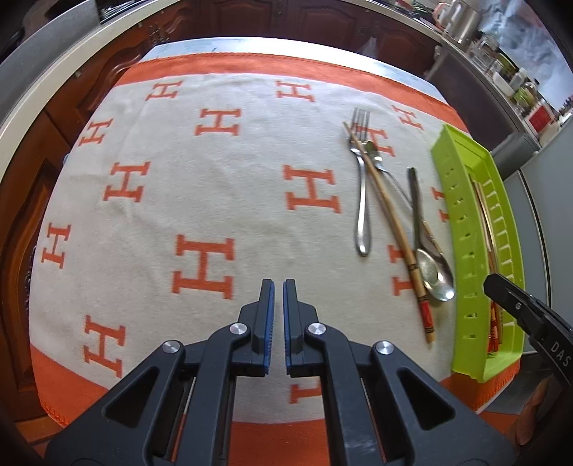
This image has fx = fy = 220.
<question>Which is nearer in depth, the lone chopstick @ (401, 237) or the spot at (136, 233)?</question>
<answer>Should be the spot at (136, 233).</answer>
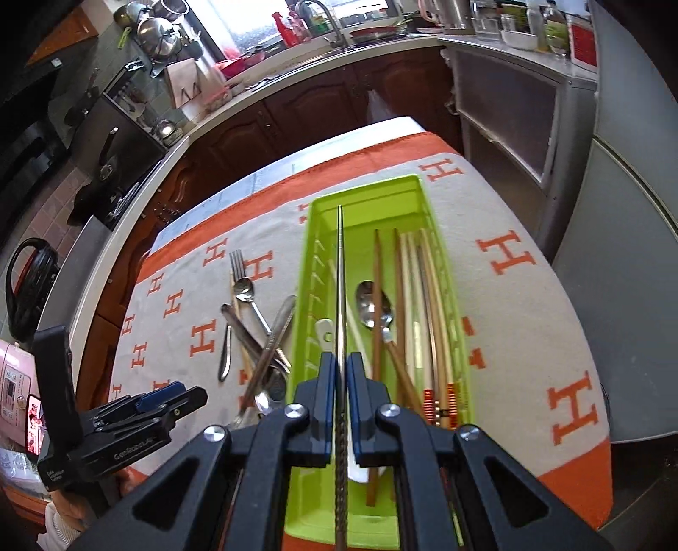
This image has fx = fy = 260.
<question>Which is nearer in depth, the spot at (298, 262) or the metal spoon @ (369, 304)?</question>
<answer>Should be the metal spoon @ (369, 304).</answer>
